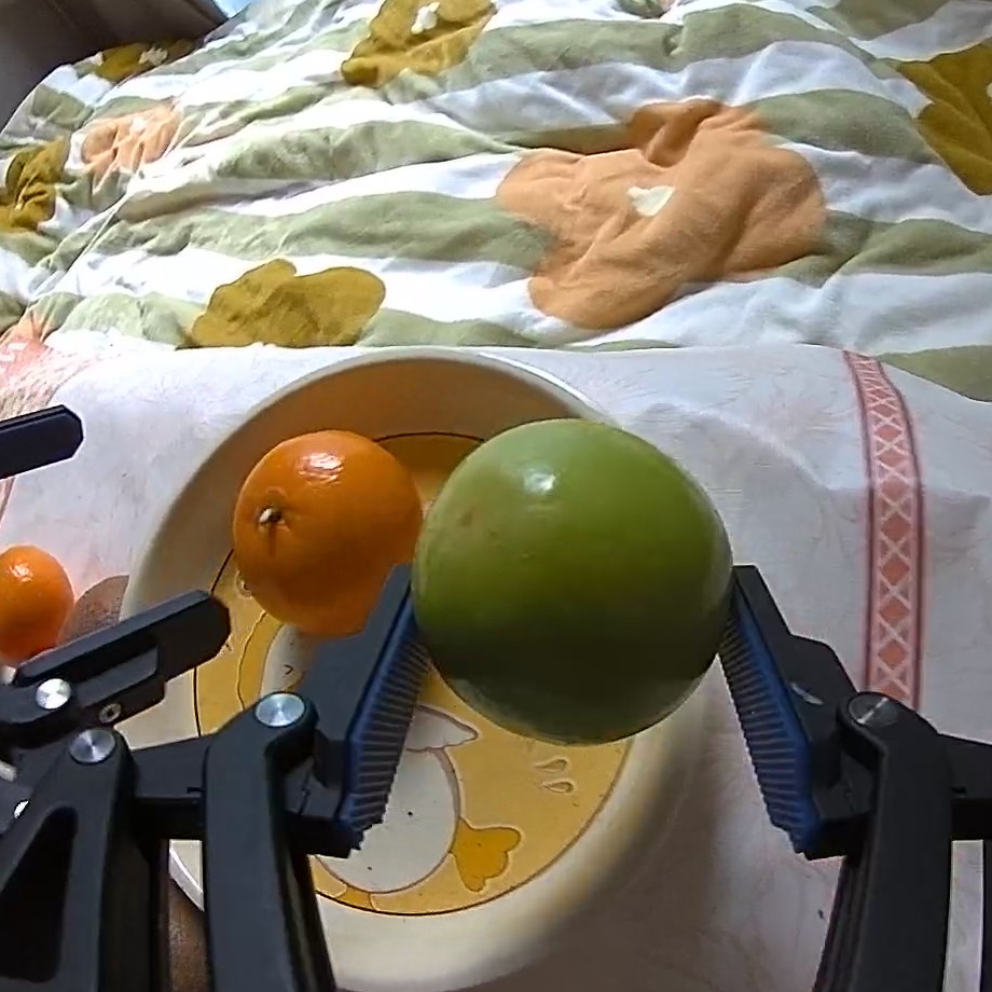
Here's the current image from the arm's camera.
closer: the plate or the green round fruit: The green round fruit.
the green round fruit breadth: 5.0 centimeters.
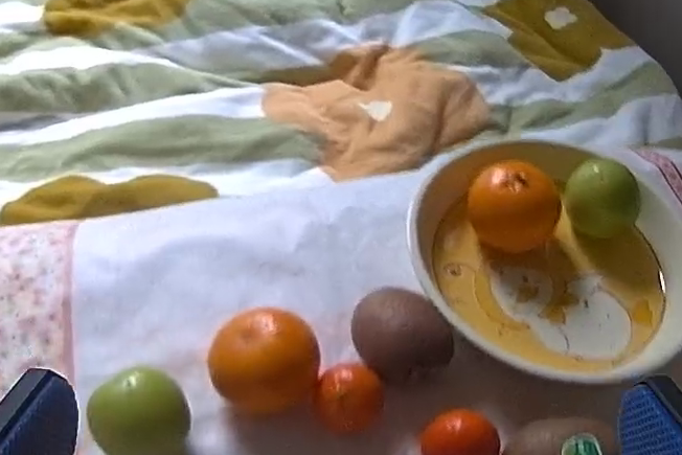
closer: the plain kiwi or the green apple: The plain kiwi.
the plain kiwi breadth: 4.9 centimeters.
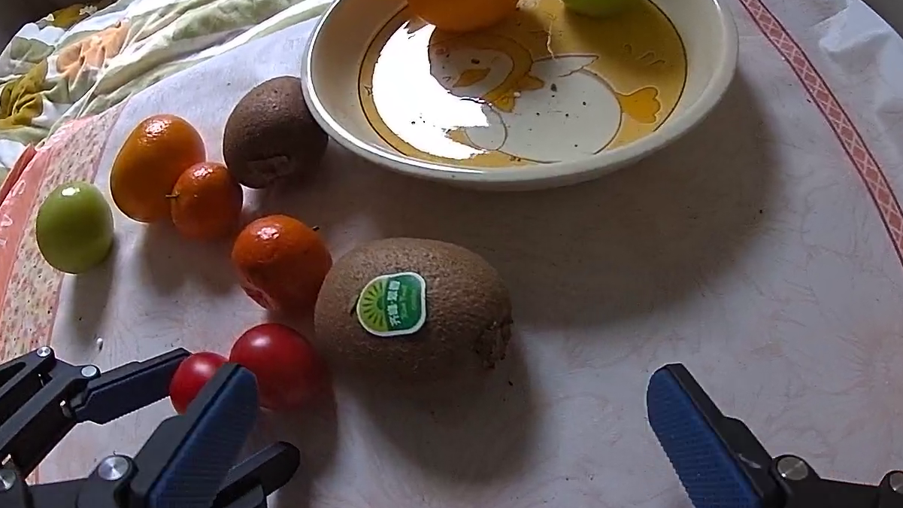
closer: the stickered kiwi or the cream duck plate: The stickered kiwi.
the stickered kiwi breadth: 4.1 centimeters.
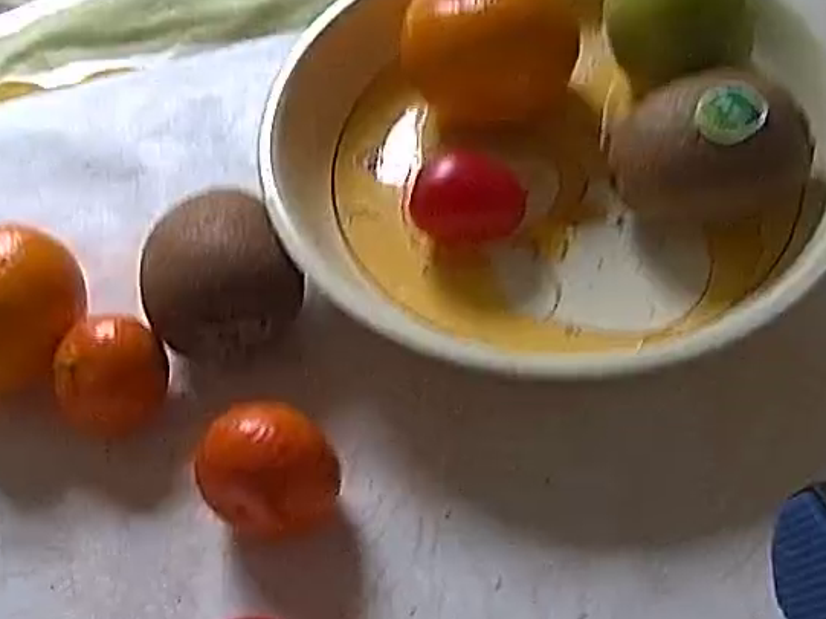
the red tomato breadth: 3.6 centimeters.
